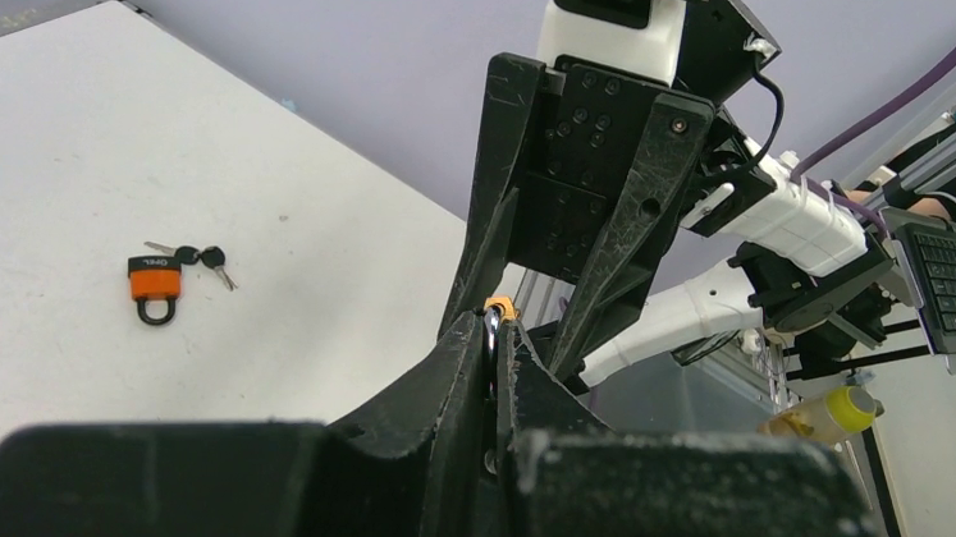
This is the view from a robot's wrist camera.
How far is the key at (210, 256) away from the orange padlock at (154, 270)?
Options: 32 millimeters | 63 millimeters
63 millimeters
Give me the depth of the orange padlock.
Options: 549 millimeters | 68 millimeters | 137 millimeters | 274 millimeters
549 millimeters
Roughly how long would you say the orange padlock is?
Options: 71 millimeters | 123 millimeters
71 millimeters
